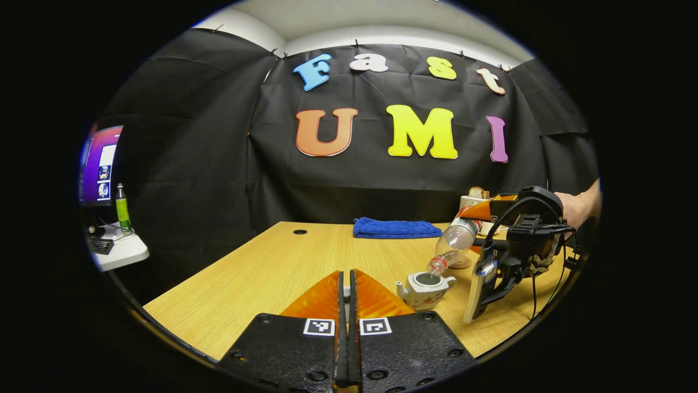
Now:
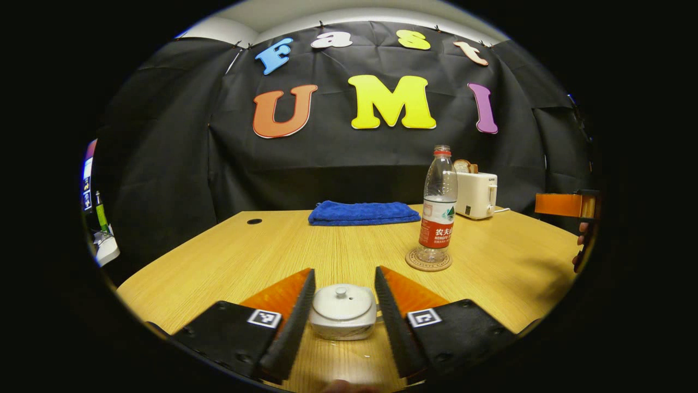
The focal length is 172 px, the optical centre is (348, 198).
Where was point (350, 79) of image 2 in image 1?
[388, 108]
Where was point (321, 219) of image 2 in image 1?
[365, 233]
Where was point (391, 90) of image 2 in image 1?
[423, 122]
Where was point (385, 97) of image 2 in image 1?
[417, 128]
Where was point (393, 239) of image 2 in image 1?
[426, 249]
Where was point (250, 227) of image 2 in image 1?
[299, 237]
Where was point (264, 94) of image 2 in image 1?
[306, 111]
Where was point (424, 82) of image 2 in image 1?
[450, 114]
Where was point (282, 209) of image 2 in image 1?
[320, 221]
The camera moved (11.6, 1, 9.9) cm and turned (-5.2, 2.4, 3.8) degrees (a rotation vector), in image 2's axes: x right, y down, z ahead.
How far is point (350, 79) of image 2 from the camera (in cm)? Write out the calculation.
Same point in image 1: (388, 108)
Lens distortion: too large to triangulate
Depth ≈ 54.8 cm
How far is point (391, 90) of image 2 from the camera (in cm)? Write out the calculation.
Same point in image 1: (423, 122)
Lens distortion: too large to triangulate
Depth ≈ 54.3 cm
